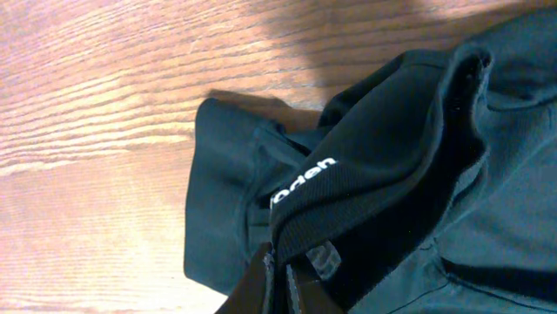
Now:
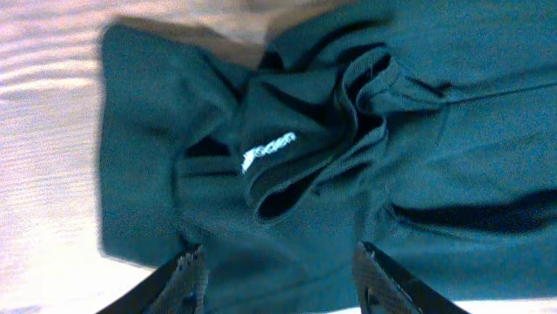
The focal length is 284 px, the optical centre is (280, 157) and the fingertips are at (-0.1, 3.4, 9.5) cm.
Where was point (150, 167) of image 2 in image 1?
[228, 210]
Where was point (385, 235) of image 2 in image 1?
[433, 291]
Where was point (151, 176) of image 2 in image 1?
[229, 217]
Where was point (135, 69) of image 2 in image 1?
[221, 131]
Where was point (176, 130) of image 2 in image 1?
[250, 181]
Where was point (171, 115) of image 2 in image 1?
[246, 169]
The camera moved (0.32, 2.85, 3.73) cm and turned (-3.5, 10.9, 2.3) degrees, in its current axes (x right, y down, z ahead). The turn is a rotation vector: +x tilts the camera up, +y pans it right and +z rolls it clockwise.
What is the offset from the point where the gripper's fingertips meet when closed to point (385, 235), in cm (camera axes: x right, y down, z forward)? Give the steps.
In image 1: (433, 291)
Lens distortion: small
Corrected for the turn = (433, 291) rotated by (3.5, -10.9, -2.3) degrees = (371, 256)
Disparity in y = 256 - 235 = 21 px
Pixels from centre = 256 - 157 = 99 px
Depth = (focal length * move down - pixels from centre * move ahead) / disparity = (284 * 2.85 - 99 * 3.73) / 21 = (809.4 - 369.27) / 21 = 440.13 / 21 = 21.0 cm
Right of the camera = (x - centre x) * depth / focal length = (385 - 280) * 21.0 / 284 = 7.8 cm
Down from the camera = (y - centre y) * depth / focal length = (235 - 157) * 21.0 / 284 = 5.8 cm
Offset = (right, down, depth) - fingertips = (7.8, 5.8, 21.0) - (-0.1, 3.4, 9.5) = (7.9, 2.4, 11.5) cm
Is that point where the fingertips would close? no
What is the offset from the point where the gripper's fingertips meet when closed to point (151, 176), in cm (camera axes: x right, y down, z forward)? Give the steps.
In image 1: (229, 217)
Lens distortion: small
Corrected for the turn = (229, 217) rotated by (3.5, -10.9, -2.3) degrees = (174, 205)
Disparity in y = 205 - 176 = 29 px
Pixels from centre = 205 - 157 = 48 px
Depth = (focal length * move down - pixels from centre * move ahead) / disparity = (284 * 2.85 - 48 * 3.73) / 29 = (809.4 - 179.04) / 29 = 630.36 / 29 = 21.7 cm
Right of the camera = (x - centre x) * depth / focal length = (151 - 280) * 21.7 / 284 = -9.9 cm
Down from the camera = (y - centre y) * depth / focal length = (176 - 157) * 21.7 / 284 = 1.5 cm
Offset = (right, down, depth) - fingertips = (-9.9, 1.5, 21.7) - (-0.1, 3.4, 9.5) = (-9.8, -1.9, 12.2) cm
Is that point where the fingertips would close? no
